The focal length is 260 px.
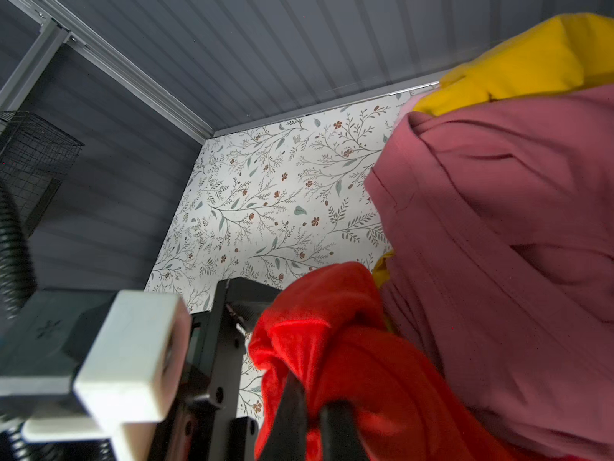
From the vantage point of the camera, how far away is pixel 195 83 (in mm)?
660

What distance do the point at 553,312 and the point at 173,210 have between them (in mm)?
862

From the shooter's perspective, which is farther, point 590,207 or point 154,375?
point 590,207

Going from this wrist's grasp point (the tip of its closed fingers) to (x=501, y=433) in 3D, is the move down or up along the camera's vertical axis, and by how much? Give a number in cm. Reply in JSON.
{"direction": "down", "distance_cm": 4.7}

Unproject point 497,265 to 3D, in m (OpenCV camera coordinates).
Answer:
(0.107, 0.018, 0.142)

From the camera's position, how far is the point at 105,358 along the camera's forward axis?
0.250 feet

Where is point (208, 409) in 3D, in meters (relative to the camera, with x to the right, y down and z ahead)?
(-0.053, 0.091, 0.144)

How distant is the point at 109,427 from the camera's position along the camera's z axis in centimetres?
8.4

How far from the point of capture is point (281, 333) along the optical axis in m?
0.093

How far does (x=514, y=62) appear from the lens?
0.188 m

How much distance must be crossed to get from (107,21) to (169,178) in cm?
35.4

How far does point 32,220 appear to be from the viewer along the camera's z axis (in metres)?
0.461

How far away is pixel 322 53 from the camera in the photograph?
18.74 inches

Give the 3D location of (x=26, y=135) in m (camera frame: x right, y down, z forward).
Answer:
(-0.571, -0.182, 0.541)

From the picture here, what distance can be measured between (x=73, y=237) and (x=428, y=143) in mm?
771

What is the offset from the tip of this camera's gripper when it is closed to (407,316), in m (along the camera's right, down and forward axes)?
(0.064, 0.004, 0.073)

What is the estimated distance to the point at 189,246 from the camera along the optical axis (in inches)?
26.04

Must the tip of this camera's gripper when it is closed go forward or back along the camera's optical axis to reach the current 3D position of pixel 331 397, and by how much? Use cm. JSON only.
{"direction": "back", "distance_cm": 2.2}

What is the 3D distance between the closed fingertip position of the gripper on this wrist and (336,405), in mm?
26

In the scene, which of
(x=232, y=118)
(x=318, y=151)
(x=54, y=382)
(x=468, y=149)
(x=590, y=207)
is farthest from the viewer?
(x=232, y=118)

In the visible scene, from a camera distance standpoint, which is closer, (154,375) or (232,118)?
(154,375)

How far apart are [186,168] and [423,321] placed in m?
0.835

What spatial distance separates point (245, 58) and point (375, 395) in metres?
0.621

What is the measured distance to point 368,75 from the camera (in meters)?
0.492

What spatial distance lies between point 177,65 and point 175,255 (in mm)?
434

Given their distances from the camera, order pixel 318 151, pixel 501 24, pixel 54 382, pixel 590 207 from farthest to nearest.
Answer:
pixel 318 151 > pixel 501 24 > pixel 590 207 > pixel 54 382
